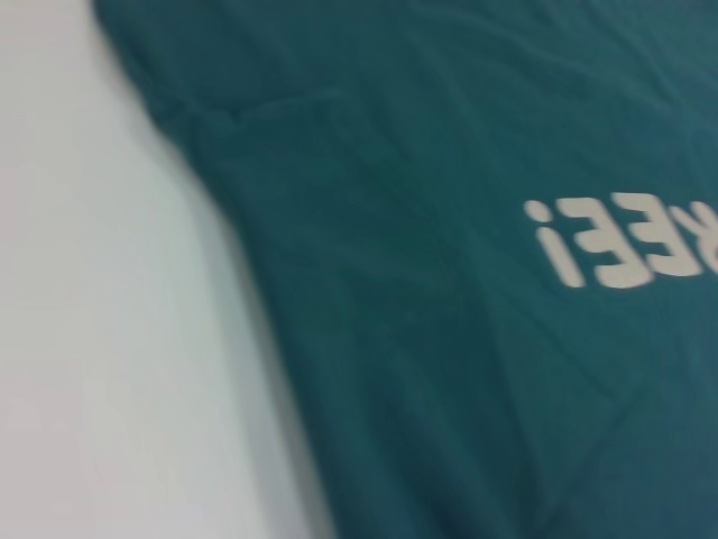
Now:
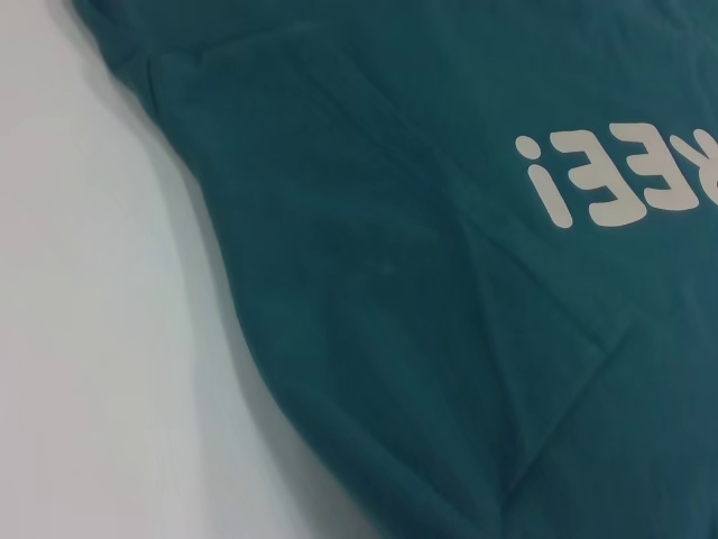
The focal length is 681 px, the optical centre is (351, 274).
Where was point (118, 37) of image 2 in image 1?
[163, 95]
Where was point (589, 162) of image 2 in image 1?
[595, 227]
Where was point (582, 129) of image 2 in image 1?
[588, 197]
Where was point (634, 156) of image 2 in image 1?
[638, 224]
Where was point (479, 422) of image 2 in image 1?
[498, 469]
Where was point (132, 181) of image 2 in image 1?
[173, 227]
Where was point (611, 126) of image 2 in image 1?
[615, 195]
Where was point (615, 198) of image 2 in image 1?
[621, 261]
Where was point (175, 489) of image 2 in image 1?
[208, 521]
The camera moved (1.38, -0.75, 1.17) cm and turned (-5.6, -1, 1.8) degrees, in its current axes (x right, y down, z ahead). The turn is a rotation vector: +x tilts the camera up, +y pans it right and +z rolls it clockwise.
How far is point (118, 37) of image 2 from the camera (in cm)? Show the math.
In image 1: (163, 95)
Lens distortion: small
Without the rotation = (163, 95) rotated by (5.6, 1, -1.8) degrees = (163, 29)
Shift in x = 163 - 118 = 45 px
Pixels from centre = 163 - 351 = -188 px
Depth = (focal length · move right - pixels from centre · move ahead) / shift = (681 · 1.38 - (-188) · 1.17) / 45 = (939.78 - (-219.96)) / 45 = 1159.74 / 45 = 25.8 cm
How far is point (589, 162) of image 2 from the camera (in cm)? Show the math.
In image 1: (595, 227)
Lens distortion: small
Without the rotation = (595, 227) rotated by (5.6, 1, -1.8) degrees = (609, 151)
Shift in x = 609 - 589 = 20 px
Pixels from centre = 609 - 351 = 258 px
Depth = (focal length · move right - pixels from centre · move ahead) / shift = (681 · 1.38 - 258 · 1.17) / 20 = (939.78 - 301.86) / 20 = 637.92 / 20 = 31.9 cm
